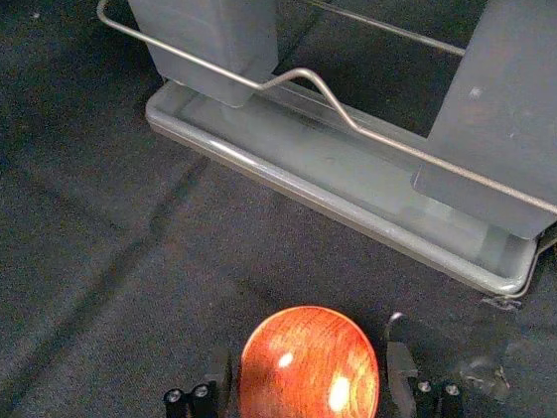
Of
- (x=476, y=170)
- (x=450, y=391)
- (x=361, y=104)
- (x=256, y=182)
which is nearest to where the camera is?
(x=450, y=391)

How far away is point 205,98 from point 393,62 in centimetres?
13.5

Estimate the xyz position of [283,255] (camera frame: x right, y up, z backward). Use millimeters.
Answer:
(3, -26, -215)

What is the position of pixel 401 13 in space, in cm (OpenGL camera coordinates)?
(9.9, 15.7, -31.2)

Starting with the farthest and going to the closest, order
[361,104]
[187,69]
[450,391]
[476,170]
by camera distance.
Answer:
[361,104] → [187,69] → [476,170] → [450,391]

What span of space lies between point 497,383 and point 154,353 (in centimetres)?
16.8

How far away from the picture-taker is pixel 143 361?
197 millimetres

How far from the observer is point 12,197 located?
24.1 centimetres

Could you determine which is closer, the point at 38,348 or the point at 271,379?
the point at 271,379

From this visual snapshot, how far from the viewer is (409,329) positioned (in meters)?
0.194

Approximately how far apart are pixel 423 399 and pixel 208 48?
0.166 metres

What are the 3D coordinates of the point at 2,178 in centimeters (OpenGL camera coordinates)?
(-17.4, 1.9, -24.7)

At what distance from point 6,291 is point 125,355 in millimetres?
81

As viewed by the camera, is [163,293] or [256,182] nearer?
[163,293]

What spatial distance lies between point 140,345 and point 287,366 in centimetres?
8.2

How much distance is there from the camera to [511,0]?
0.101 meters

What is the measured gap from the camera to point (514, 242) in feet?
0.629

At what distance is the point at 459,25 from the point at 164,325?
0.300 metres

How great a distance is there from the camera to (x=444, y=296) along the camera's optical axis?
7.86 inches

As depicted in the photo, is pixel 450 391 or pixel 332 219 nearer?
pixel 450 391

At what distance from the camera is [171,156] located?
24.8cm

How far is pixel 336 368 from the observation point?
0.163 meters

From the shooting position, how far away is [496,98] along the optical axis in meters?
0.125
